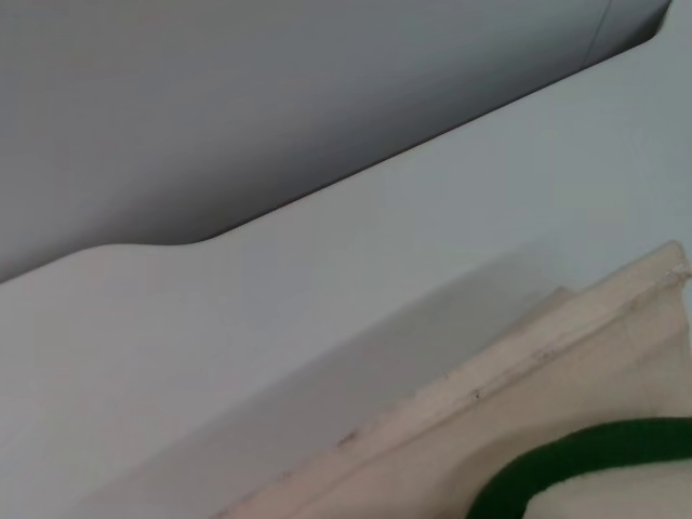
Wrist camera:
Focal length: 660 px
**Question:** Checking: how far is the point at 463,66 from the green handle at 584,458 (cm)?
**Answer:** 22.7 cm.

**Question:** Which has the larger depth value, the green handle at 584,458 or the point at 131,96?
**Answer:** The point at 131,96.

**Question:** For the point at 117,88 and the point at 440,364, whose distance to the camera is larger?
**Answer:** The point at 440,364.

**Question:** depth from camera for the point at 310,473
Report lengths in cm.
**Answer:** 20.3 cm.

